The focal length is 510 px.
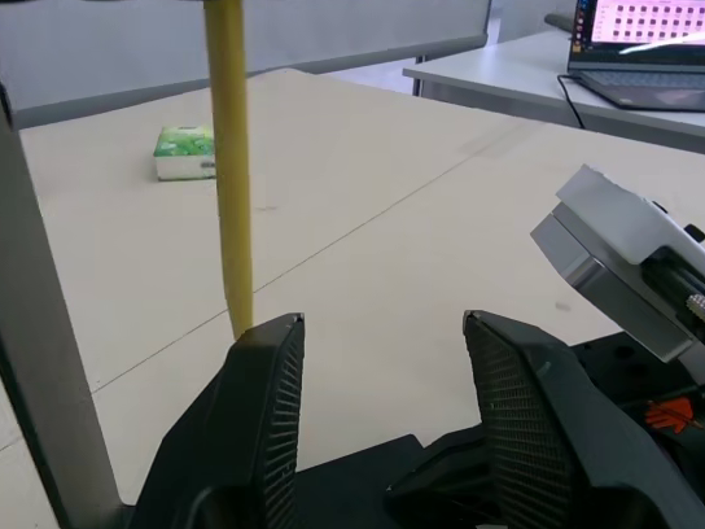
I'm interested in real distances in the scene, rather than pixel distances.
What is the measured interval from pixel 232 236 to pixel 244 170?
0.050 feet

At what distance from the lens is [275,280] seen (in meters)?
0.33

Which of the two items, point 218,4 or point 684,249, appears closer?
point 218,4

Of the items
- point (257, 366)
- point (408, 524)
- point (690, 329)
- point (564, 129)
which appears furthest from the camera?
point (564, 129)

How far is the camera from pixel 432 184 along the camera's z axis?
0.47 meters

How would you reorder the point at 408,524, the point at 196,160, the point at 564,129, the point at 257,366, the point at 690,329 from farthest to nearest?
the point at 564,129 > the point at 196,160 > the point at 408,524 > the point at 690,329 > the point at 257,366

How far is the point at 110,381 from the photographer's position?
0.825 feet

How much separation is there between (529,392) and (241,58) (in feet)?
0.23

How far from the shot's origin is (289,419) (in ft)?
0.25

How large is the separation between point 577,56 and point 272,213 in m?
0.77

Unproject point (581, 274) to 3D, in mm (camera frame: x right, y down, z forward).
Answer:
(58, 2, 129)

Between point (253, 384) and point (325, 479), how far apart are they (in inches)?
6.12

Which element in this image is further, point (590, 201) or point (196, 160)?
point (196, 160)

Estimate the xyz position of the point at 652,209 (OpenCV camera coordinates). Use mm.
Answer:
(70, -13, 118)

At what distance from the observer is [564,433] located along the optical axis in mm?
61

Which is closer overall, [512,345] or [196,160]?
[512,345]

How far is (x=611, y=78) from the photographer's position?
920 millimetres

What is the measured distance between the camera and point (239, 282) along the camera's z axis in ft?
0.38

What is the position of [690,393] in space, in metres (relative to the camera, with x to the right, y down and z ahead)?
(0.093, 0.036, 0.139)

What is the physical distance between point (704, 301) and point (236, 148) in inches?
3.99

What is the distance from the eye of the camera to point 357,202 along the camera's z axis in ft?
1.42

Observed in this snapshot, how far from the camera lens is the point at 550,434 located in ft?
0.21
